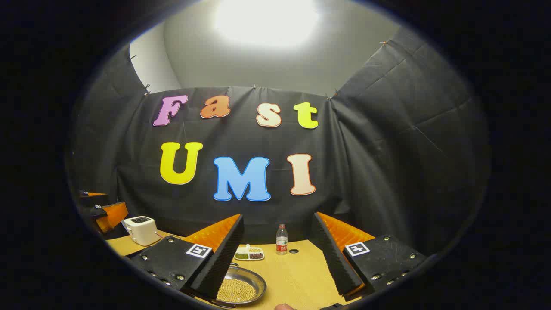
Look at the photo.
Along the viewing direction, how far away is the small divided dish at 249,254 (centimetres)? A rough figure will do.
55 cm

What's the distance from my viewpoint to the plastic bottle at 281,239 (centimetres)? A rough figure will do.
59 cm

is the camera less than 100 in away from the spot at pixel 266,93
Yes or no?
Yes

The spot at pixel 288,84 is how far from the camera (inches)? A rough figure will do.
86 in

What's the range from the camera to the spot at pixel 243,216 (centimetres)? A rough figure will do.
76 cm

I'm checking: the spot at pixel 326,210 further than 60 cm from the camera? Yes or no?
Yes

